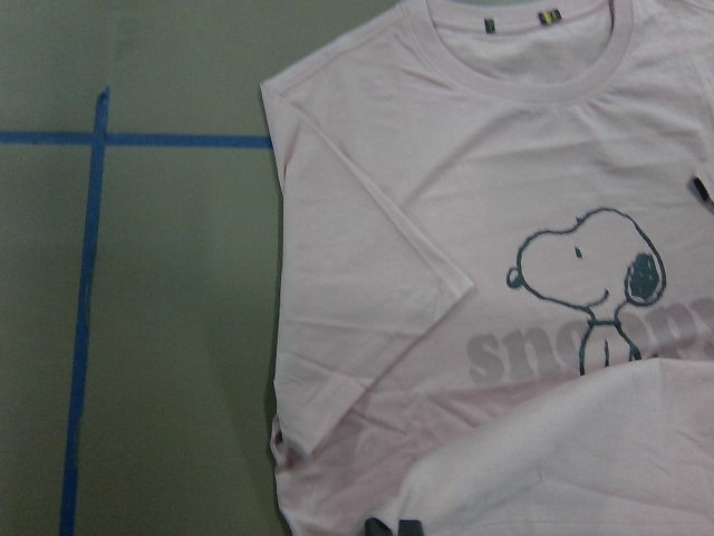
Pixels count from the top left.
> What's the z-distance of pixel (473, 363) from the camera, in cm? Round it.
around 38 centimeters
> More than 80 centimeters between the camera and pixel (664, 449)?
no
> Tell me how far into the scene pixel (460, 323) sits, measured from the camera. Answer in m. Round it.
around 0.38 meters
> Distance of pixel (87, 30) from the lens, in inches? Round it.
around 16 inches
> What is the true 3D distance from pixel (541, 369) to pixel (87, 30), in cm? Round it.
around 44 centimeters
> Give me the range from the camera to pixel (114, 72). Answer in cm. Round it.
around 41 centimeters
